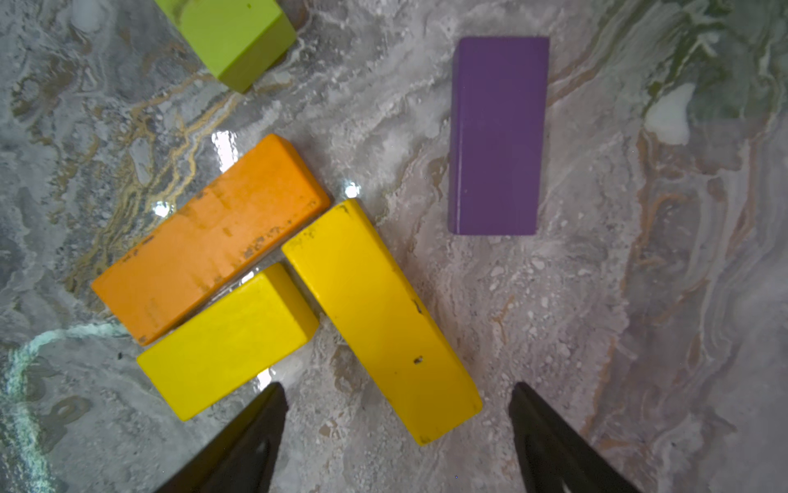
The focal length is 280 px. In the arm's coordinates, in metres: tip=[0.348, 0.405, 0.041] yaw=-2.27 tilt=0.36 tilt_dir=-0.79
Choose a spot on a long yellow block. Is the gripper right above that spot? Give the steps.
Long yellow block: pixel (379, 319)
Going straight down, the gripper lands at: (395, 381)
Offset right in the image ~ -0.007 m
Offset up in the image ~ 0.023 m
Image right, in the arm's axes = (cos(yaw), sin(yaw)) = (cos(-2.27), sin(-2.27)) = (-0.644, -0.765)
Image up, in the arm's axes = (-sin(yaw), cos(yaw)) = (0.765, -0.644)
Move = offset right * image right + offset up * image up = -0.007 * (-0.644, -0.765) + 0.023 * (0.765, -0.644) = (0.022, -0.009) m
New position = tip + move = (0.348, 0.405) + (0.022, -0.009) = (0.370, 0.396) m
Length of the move = sqrt(0.022**2 + (-0.009)**2) = 0.024 m
Lined up (within 0.02 m)? 0.024 >= 0.02, so no
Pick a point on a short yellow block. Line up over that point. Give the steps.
Short yellow block: pixel (226, 341)
Going straight down, the gripper lands at: (395, 381)
Offset right in the image ~ -0.063 m
Offset up in the image ~ 0.015 m
Image right, in the arm's axes = (cos(yaw), sin(yaw)) = (cos(-2.27), sin(-2.27)) = (-0.644, -0.765)
Image up, in the arm's axes = (-sin(yaw), cos(yaw)) = (0.765, -0.644)
Move = offset right * image right + offset up * image up = -0.063 * (-0.644, -0.765) + 0.015 * (0.765, -0.644) = (0.052, 0.039) m
New position = tip + move = (0.348, 0.405) + (0.052, 0.039) = (0.400, 0.444) m
Length of the move = sqrt(0.052**2 + 0.039**2) = 0.065 m
Already lined up (within 0.02 m)? 0.065 >= 0.02, so no
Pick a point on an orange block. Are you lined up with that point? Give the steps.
Orange block: pixel (209, 239)
Going straight down, the gripper lands at: (395, 381)
Offset right in the image ~ -0.066 m
Offset up in the image ~ 0.050 m
Image right, in the arm's axes = (cos(yaw), sin(yaw)) = (cos(-2.27), sin(-2.27)) = (-0.644, -0.765)
Image up, in the arm's axes = (-sin(yaw), cos(yaw)) = (0.765, -0.644)
Move = offset right * image right + offset up * image up = -0.066 * (-0.644, -0.765) + 0.050 * (0.765, -0.644) = (0.081, 0.018) m
New position = tip + move = (0.348, 0.405) + (0.081, 0.018) = (0.429, 0.423) m
Length of the move = sqrt(0.081**2 + 0.018**2) = 0.083 m
Lined up (within 0.02 m)? 0.083 >= 0.02, so no
